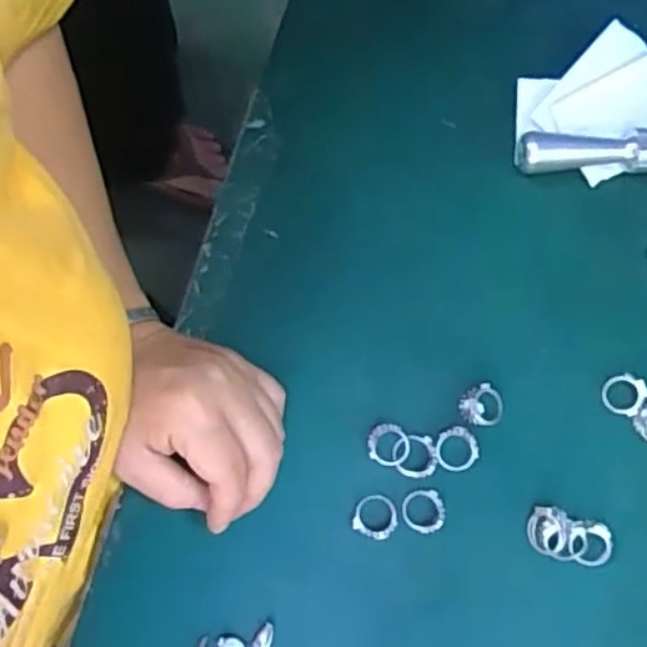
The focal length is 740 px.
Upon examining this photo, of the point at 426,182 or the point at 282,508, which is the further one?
the point at 426,182

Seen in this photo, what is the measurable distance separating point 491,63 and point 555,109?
0.046 meters

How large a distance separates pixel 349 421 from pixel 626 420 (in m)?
0.148

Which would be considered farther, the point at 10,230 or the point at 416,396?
the point at 416,396

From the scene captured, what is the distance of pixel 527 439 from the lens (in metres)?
0.392

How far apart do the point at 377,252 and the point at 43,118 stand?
182mm

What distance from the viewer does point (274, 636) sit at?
36.9cm

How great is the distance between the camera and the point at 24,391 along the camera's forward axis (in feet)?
0.835

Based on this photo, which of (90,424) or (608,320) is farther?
(608,320)

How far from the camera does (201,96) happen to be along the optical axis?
1.189 m

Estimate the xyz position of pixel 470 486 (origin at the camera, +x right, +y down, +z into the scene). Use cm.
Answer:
(7.7, 8.5, 38.6)

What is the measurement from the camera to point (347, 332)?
1.325ft

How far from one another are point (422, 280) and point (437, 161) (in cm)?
7.1

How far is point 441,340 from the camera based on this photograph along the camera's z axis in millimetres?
401

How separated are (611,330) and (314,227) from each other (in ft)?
0.563

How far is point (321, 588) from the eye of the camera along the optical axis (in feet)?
1.233

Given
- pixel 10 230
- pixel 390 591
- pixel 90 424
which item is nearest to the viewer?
pixel 10 230

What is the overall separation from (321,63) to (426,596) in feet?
0.991

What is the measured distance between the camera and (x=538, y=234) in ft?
1.372

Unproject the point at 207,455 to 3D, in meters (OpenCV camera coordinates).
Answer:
(-0.052, 0.060, 0.332)

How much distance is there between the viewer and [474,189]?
0.424 metres

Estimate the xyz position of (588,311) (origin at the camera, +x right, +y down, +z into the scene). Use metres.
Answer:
(0.144, -0.006, 0.408)

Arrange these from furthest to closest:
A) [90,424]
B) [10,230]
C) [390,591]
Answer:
[390,591]
[90,424]
[10,230]
